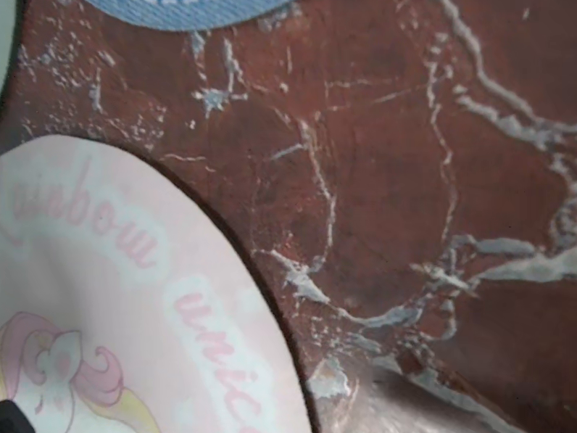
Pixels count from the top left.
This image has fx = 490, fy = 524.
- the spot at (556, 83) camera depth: 9.1 centimeters
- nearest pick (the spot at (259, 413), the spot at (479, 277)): the spot at (479, 277)
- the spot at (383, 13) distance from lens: 10.9 centimeters
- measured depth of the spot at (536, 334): 9.5 centimeters
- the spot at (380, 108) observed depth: 11.1 centimeters
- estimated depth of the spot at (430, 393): 10.8 centimeters
